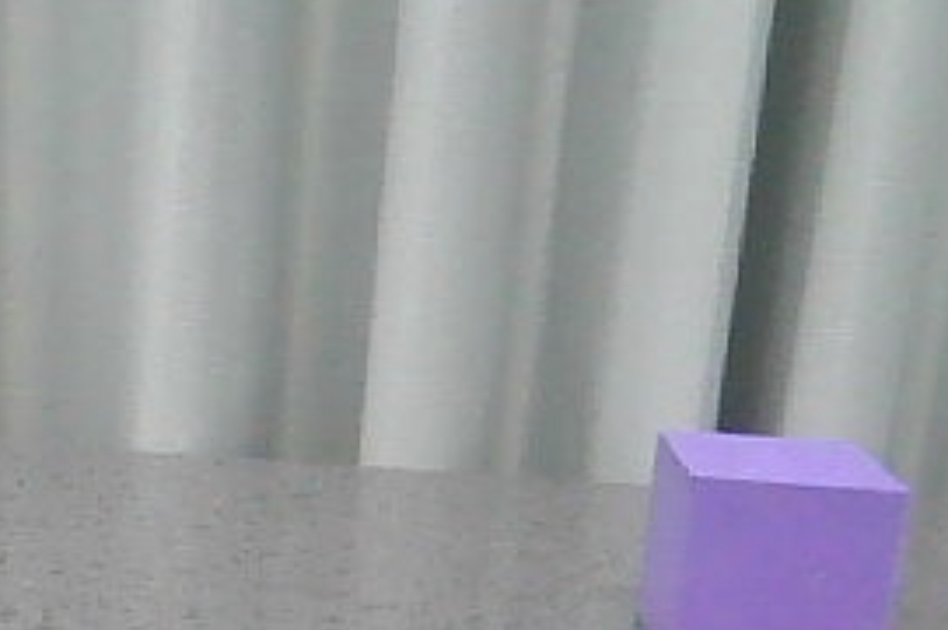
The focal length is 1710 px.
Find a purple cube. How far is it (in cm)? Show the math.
Pixel: (778, 537)
Edge pixels: (648, 549), (896, 566)
Apparent size = √((896 - 648)² + (566 - 549)²) = 249 px
Physical size ≈ 7.0 cm
Depth = focal length × physical size / apparent size = 1710 × 7.0 / 249 = 48.1 cm
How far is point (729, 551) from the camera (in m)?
0.480
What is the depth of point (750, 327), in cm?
72.9
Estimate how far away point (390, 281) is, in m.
0.697
